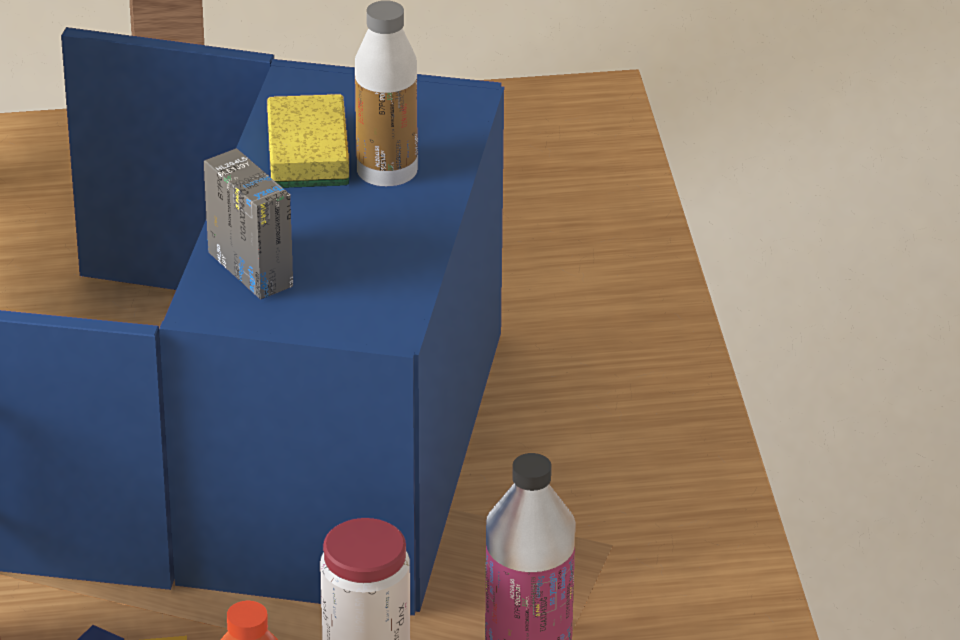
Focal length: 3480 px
- Let's figure out how wide the sponge at [308, 141] is. Answer in metres. Tell me briefly.
- Something like 0.06 m.
- distance from camera to the jar (metres)? Tell me briefly.
- Roughly 2.66 m from the viewpoint.
- Tell me the distance between the camera and the bottle at [530, 558]. Answer in metres. Answer in a sentence.
- The depth is 2.69 m.
